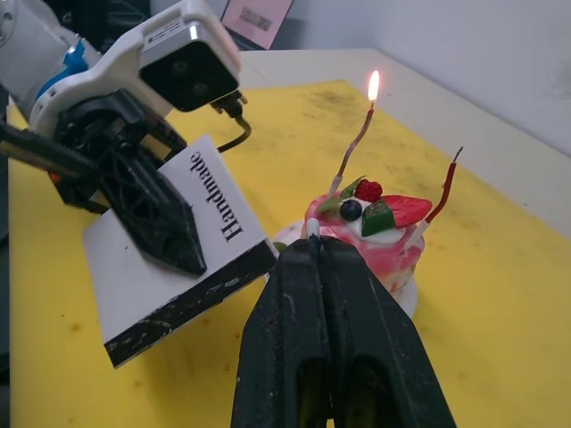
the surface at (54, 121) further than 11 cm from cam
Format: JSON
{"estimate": true}
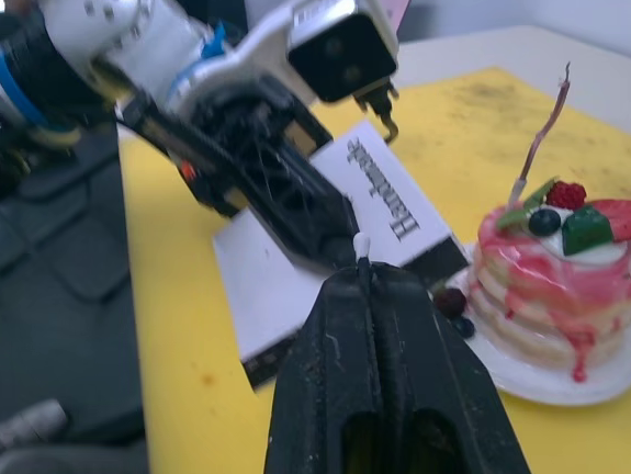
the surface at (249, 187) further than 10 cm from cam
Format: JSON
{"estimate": true}
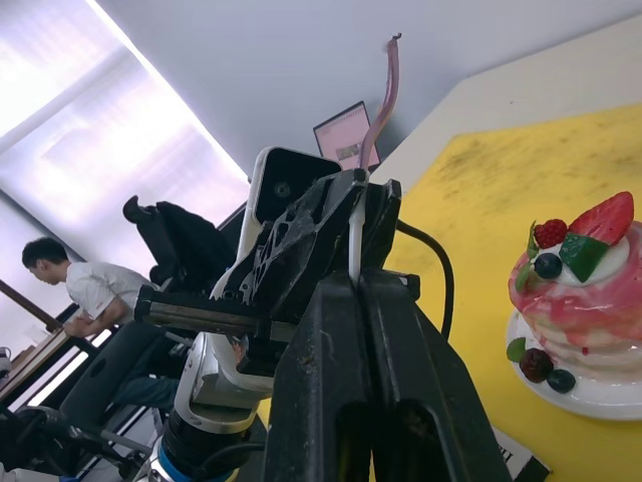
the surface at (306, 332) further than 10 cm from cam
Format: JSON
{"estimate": false}
